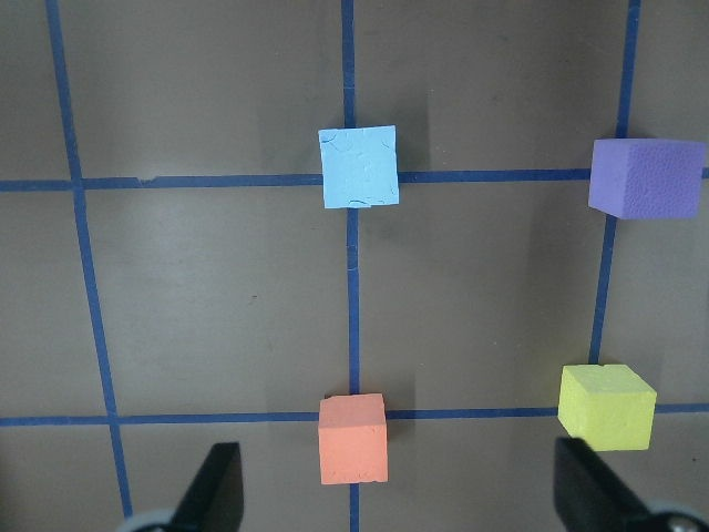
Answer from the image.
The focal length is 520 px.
Q1. How far is the purple cube at pixel x=644, y=177 from where the picture was taken? Give it in centimeters. Number only.
A1. 39.8

Q2. Set the gripper width for the orange cube at pixel x=352, y=423: how wide is it? Give it in centimeters. Number only.
A2. 5.9

Q3. How wide do my fingers need to spread to hold the yellow cube at pixel x=606, y=403? Give it in centimeters. Number only.
A3. 8.5

Q4. Compared to 3 centimeters, is the top blue block at pixel x=360, y=180 wider?
A4. yes

Q5. Do you think the top blue block at pixel x=360, y=180 or the orange cube at pixel x=352, y=423 is closer to the camera?
A5. top blue block

